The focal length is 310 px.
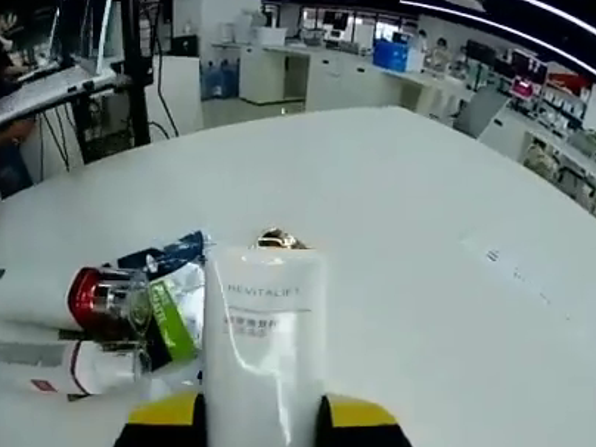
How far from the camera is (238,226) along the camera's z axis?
0.978 ft

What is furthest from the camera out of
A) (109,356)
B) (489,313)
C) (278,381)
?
(489,313)

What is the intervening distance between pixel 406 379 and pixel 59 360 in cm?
22.0

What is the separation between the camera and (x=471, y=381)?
0.18 meters

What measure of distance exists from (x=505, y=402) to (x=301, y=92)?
383.9cm

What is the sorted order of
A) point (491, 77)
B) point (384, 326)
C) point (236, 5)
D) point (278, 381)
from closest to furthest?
point (278, 381)
point (384, 326)
point (236, 5)
point (491, 77)

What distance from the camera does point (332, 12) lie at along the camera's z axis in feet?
15.34

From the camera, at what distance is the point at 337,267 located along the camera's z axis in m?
0.27

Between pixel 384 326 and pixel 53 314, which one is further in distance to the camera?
pixel 384 326

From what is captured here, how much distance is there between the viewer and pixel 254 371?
0.10 m

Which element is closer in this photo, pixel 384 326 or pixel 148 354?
pixel 148 354

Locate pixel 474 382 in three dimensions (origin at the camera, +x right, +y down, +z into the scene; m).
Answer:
(0.134, 0.110, 0.179)

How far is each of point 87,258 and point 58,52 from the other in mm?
1343

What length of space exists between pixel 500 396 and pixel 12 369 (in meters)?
0.34

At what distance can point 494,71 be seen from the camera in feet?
12.60

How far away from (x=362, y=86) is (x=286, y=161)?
7.478ft

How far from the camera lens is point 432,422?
0.507ft

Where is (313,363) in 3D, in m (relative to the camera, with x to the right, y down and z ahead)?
(0.007, 0.052, 0.108)

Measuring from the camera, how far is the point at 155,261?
24.0 centimetres

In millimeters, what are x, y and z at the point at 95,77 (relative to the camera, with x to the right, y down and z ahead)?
(-275, -218, 335)

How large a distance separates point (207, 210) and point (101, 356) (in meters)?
0.20

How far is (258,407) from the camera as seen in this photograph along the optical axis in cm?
9.1

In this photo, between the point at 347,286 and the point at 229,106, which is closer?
the point at 347,286
